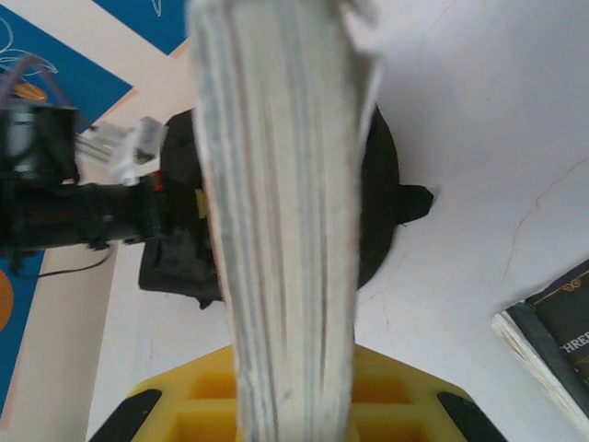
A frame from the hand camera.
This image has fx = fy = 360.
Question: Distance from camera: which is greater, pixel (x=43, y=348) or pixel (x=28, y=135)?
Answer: The farther one is pixel (x=43, y=348).

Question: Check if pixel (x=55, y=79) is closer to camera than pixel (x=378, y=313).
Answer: no

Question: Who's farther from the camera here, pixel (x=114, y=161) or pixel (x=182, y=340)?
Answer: Pixel (x=182, y=340) lies farther out.

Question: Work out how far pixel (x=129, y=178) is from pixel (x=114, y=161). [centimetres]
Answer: Roughly 3.6 cm in a straight line.

